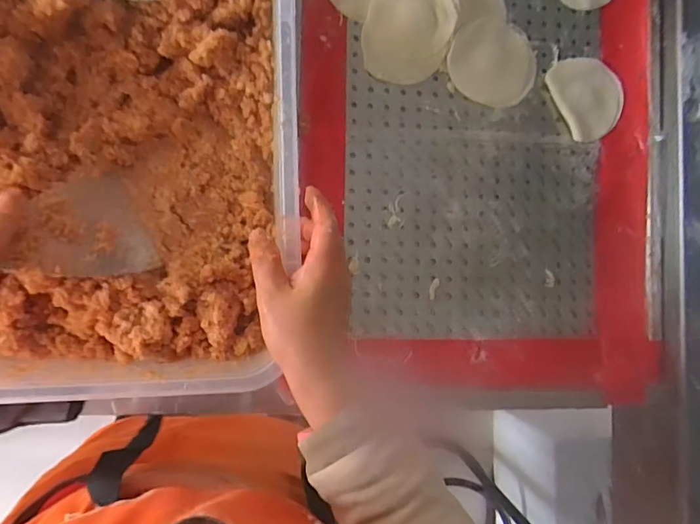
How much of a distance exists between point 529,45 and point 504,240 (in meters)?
0.21

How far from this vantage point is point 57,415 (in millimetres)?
429

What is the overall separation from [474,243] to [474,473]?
0.83 m

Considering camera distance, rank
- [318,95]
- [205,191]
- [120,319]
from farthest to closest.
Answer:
[318,95], [205,191], [120,319]

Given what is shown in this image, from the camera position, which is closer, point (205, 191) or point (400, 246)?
point (205, 191)

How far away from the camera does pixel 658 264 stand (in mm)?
481

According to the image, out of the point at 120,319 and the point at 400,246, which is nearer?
the point at 120,319

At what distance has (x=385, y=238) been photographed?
0.47 meters

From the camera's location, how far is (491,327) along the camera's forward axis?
0.48m

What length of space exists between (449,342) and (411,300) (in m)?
0.06

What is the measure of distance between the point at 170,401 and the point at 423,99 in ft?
1.27

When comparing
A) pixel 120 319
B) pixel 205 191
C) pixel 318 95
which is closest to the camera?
pixel 120 319

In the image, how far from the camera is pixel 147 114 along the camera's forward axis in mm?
401

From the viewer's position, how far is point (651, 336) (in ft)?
1.57

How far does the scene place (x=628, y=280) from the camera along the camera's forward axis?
493 millimetres

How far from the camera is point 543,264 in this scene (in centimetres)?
49.0

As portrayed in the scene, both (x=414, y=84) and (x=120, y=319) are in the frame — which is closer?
(x=120, y=319)

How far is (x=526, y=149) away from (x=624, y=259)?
0.501 feet

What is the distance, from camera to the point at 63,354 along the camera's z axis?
0.39 meters

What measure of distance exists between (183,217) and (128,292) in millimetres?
77

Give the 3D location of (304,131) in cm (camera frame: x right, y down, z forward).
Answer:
(-4.3, -12.4, 45.1)

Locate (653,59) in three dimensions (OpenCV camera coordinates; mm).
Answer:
(317, -212, 497)

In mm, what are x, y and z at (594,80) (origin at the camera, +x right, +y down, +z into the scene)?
(249, -186, 484)
